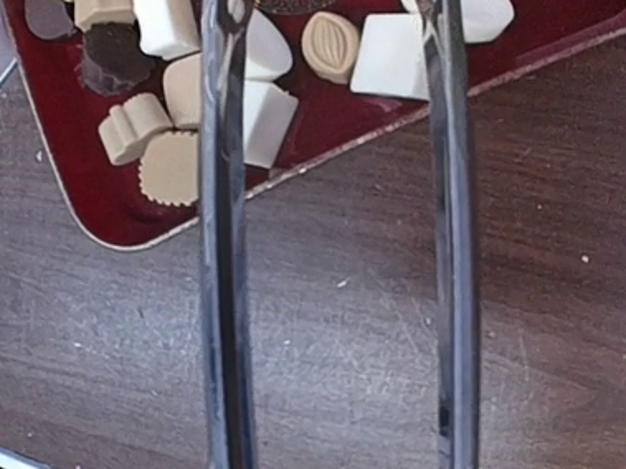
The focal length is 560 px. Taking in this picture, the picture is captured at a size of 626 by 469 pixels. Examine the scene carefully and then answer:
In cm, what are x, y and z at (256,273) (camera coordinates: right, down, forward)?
(-2.1, 1.5, 21.2)

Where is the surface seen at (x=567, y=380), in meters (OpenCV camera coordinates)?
(0.094, 0.053, 0.188)

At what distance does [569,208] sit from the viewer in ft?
0.601

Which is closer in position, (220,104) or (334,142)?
(220,104)

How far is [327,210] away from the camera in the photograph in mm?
204

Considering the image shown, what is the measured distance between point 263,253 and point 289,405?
6.1 cm

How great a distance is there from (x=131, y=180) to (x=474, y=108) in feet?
0.438

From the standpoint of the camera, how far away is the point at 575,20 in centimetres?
17.4

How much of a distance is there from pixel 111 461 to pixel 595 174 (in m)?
0.241

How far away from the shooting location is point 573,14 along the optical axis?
17.4 centimetres

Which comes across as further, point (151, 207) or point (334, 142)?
point (151, 207)

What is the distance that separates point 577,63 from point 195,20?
0.137 meters

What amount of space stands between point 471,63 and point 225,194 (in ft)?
0.457

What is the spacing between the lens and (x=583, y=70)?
0.177m

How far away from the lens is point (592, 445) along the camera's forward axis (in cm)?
18.7

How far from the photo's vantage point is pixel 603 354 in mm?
184

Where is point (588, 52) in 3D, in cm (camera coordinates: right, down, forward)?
(9.7, -6.7, 17.6)

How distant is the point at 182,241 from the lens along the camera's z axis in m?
0.218

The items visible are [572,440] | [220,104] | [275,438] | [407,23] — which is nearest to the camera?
[220,104]

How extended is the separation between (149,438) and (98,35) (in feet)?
0.559

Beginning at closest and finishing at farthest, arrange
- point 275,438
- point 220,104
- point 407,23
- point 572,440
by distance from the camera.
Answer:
point 220,104
point 407,23
point 572,440
point 275,438

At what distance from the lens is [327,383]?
0.210 metres

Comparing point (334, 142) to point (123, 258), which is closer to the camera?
point (334, 142)
